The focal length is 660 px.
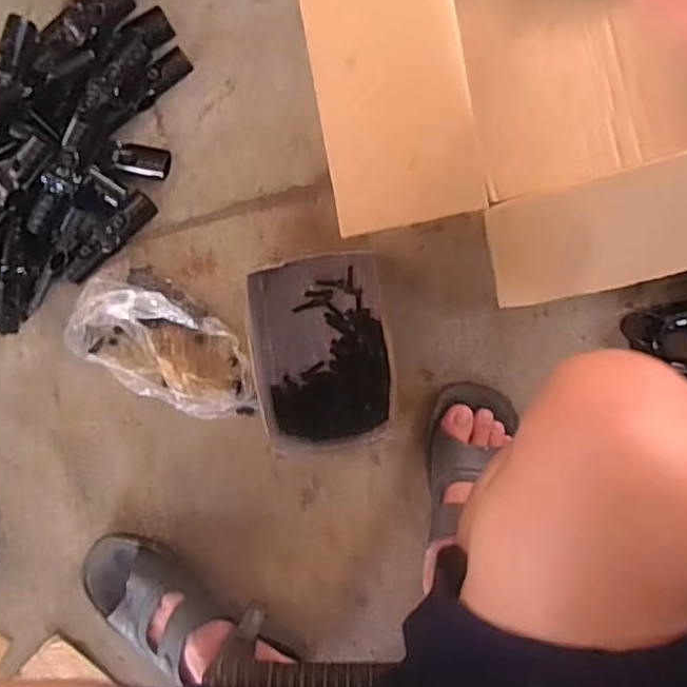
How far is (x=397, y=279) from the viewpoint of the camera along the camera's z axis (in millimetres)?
723

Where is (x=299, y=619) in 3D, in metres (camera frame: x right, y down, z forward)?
(-0.052, 0.327, 0.775)

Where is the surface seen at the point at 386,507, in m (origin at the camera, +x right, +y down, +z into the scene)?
(0.049, 0.190, 0.761)

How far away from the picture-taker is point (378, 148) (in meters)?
0.597

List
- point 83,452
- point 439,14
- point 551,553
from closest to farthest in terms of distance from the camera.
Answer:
point 551,553, point 439,14, point 83,452

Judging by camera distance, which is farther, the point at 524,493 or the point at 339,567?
the point at 339,567

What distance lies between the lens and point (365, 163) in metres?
0.600

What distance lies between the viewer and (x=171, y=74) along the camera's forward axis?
719mm

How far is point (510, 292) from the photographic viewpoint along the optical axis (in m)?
0.661

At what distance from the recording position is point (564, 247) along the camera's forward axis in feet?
2.071

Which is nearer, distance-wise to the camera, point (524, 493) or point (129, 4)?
point (524, 493)

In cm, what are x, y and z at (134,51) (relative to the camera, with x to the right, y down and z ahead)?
(-22.5, -31.4, 70.3)

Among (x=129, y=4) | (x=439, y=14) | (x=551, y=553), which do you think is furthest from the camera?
(x=129, y=4)

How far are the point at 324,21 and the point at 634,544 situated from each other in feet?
1.634

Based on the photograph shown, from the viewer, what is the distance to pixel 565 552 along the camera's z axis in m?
0.338

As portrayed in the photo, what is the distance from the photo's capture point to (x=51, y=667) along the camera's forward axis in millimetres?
787

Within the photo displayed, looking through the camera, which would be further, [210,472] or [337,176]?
[210,472]

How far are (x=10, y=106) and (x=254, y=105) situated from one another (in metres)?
0.253

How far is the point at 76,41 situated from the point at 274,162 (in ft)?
0.793

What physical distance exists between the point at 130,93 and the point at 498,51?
1.275ft

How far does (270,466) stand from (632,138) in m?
0.510

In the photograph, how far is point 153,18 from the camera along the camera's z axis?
715mm

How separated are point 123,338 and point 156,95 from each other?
275 mm
